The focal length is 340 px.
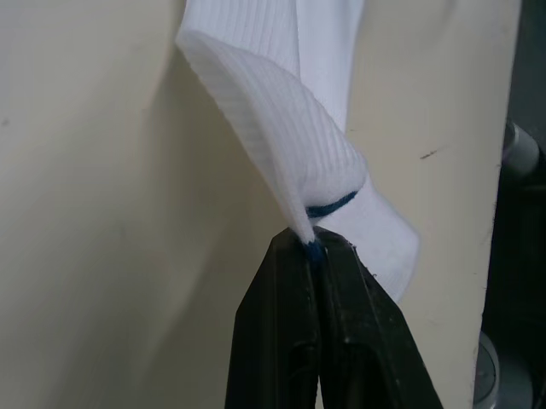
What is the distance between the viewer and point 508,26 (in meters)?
0.231

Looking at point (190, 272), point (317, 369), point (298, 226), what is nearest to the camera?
point (317, 369)

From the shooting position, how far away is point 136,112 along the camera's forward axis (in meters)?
0.126

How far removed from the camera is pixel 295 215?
85mm

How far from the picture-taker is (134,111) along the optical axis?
12.6 centimetres

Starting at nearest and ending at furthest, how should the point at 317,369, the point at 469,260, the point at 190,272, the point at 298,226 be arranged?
the point at 317,369 → the point at 298,226 → the point at 190,272 → the point at 469,260

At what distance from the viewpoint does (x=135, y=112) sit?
12.6cm

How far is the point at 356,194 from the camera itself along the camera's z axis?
109 mm

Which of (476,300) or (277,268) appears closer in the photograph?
(277,268)

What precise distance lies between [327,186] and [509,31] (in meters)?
0.230

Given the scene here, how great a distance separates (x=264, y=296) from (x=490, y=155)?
0.177m

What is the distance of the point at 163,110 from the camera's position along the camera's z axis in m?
0.127

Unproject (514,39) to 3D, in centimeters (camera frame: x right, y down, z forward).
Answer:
(16.6, -11.3, 22.8)

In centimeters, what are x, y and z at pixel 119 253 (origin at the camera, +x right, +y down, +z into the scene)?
(-5.2, 1.7, 11.3)

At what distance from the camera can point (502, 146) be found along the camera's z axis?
0.624 feet

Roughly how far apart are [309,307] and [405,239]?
75 millimetres

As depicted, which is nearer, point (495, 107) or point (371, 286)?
point (371, 286)

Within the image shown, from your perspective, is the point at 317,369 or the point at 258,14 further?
the point at 258,14

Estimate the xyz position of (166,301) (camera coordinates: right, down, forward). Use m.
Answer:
(-0.035, 0.033, 0.112)

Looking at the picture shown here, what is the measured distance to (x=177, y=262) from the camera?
11.6 cm

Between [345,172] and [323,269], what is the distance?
4.0 cm

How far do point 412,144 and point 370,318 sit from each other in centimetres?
12.8

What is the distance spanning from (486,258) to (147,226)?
15.5cm
